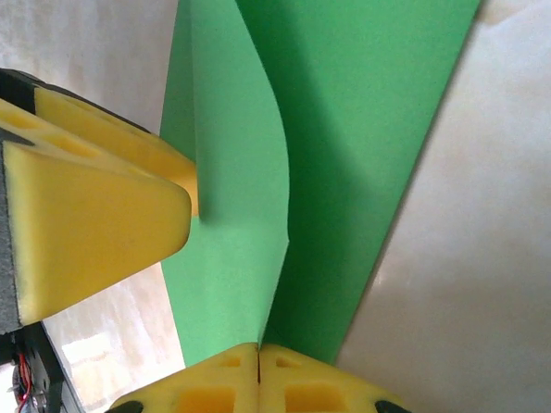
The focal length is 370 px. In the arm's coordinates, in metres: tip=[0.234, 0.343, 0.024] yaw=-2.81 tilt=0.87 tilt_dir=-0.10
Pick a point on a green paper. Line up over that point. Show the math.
Green paper: pixel (220, 118)
Spot straight below the gripper: (288, 348)
Offset right in the image ≈ -0.023 m
Offset up in the image ≈ 0.065 m
Image right, in the arm's axes = (cos(yaw), sin(yaw)) = (cos(-2.81), sin(-2.81)) = (-0.946, -0.326)
Image up, in the arm's axes = (-sin(yaw), cos(yaw)) = (0.326, -0.946)
Move = offset right × image right + offset up × image up = -0.023 × (-0.946, -0.326) + 0.065 × (0.326, -0.946) = (0.043, -0.054) m
Target = tip + move = (0.234, 0.343) + (0.043, -0.054) = (0.277, 0.289) m
Length of the move = √(0.043² + (-0.054)²) = 0.069 m
Lined up already (within 0.02 m)? 0.069 ≥ 0.02, so no
